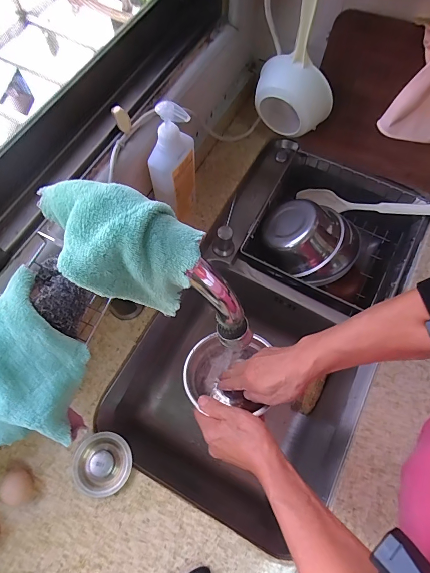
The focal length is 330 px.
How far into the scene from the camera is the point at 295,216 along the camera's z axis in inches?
27.05

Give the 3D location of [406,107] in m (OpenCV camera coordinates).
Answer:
(0.288, -0.269, 0.503)

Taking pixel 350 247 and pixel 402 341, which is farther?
pixel 350 247

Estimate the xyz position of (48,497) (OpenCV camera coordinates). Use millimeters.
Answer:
(-239, 303, 480)

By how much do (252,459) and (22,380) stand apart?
0.272 m

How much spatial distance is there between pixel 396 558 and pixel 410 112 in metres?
0.559

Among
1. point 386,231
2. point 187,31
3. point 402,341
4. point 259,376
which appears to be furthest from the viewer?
point 386,231

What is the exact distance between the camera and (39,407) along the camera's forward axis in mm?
326

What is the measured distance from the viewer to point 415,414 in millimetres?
530

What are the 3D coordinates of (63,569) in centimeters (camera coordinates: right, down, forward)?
(-20.3, 38.0, 44.9)

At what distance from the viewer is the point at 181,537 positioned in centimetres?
46.6

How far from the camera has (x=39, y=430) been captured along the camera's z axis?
326 millimetres

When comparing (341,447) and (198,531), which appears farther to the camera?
(341,447)

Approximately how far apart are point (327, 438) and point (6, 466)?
0.566 m

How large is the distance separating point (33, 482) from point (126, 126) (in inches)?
20.82

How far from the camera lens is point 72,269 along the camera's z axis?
0.718 feet

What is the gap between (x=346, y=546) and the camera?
31.2 cm

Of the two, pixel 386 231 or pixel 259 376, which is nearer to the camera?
pixel 259 376

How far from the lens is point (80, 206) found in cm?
22.0

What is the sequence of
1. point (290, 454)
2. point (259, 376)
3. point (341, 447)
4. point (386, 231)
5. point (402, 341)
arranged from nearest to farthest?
point (402, 341) < point (259, 376) < point (341, 447) < point (290, 454) < point (386, 231)

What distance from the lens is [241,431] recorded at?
0.421m

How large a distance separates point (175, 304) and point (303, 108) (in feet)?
1.552

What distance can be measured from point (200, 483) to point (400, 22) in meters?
0.824
